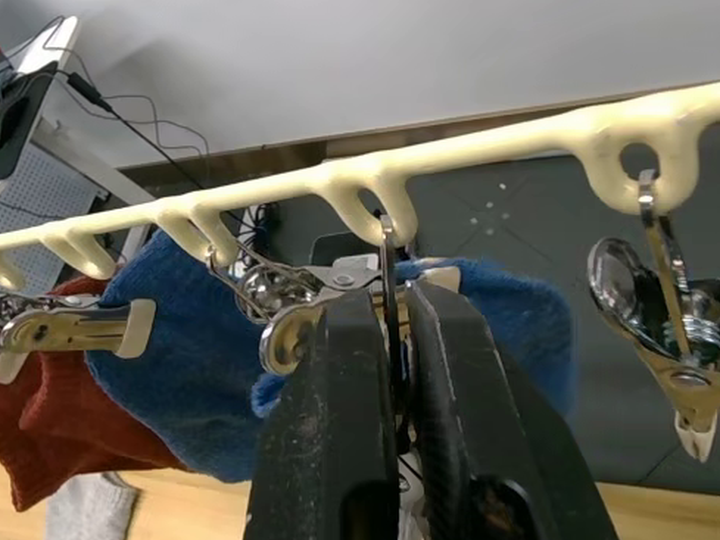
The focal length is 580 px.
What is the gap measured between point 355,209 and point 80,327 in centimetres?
9.5

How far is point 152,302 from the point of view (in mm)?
176

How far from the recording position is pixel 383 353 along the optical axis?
0.250 ft

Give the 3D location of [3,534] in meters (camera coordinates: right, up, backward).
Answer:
(-0.297, -0.221, -0.476)

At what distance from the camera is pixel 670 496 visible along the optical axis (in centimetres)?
27.6

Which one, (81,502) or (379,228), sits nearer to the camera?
(379,228)

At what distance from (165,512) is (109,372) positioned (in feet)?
0.881

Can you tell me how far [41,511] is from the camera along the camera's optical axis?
18.30 inches

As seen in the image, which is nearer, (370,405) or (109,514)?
(370,405)

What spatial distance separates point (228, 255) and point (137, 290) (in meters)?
0.064

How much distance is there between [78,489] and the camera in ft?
1.443

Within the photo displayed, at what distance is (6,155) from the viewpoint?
35.92 inches

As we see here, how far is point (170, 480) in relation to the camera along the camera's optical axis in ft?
1.360

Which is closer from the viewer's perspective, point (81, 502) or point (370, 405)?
point (370, 405)

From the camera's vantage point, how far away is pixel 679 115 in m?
0.074

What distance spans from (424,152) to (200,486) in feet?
1.204

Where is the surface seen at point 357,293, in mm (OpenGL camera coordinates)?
(-1, -4, -93)
